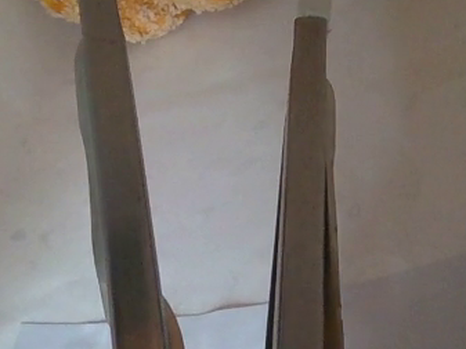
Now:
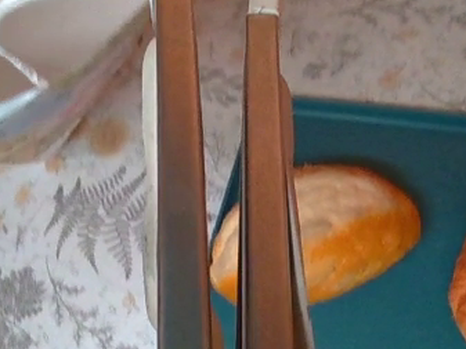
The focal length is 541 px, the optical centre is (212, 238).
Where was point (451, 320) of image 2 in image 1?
out of view
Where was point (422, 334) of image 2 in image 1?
out of view
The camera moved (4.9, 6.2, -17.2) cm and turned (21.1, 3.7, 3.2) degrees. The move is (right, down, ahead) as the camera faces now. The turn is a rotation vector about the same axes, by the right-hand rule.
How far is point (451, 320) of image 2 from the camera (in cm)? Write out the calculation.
In image 1: out of view, so can't triangulate
Depth by eye ≈ 36.5 cm
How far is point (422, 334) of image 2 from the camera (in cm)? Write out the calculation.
In image 1: out of view, so can't triangulate
Depth by eye ≈ 36.7 cm
